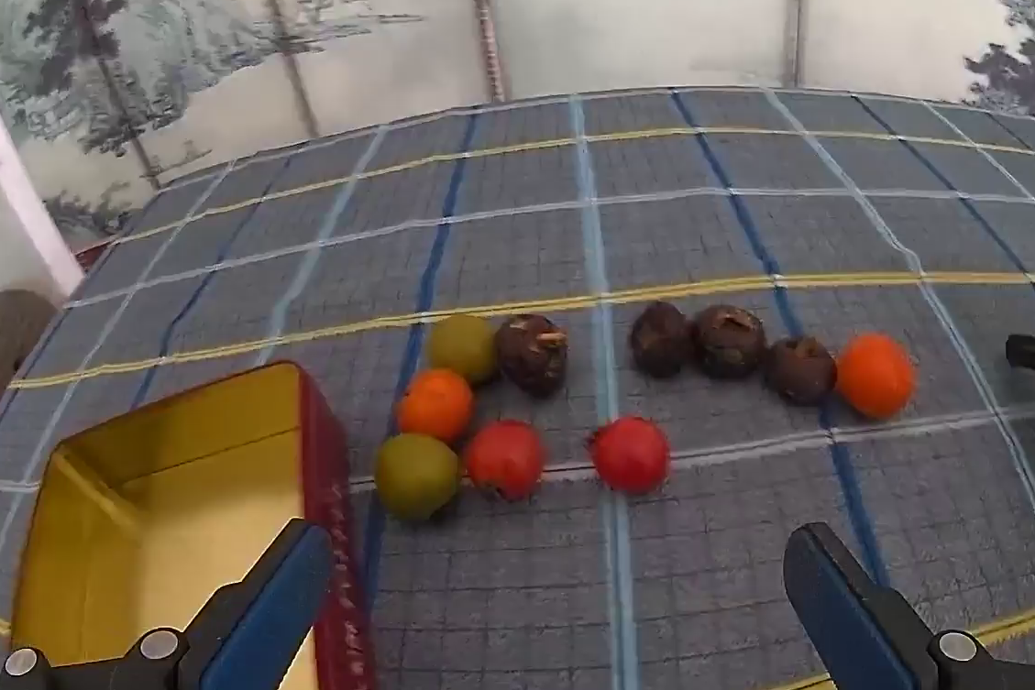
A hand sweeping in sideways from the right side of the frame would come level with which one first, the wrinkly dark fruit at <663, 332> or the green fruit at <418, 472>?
the wrinkly dark fruit

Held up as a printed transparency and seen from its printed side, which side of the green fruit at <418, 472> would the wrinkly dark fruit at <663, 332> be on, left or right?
right

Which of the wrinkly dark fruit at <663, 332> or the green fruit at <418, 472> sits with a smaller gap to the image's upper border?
the wrinkly dark fruit

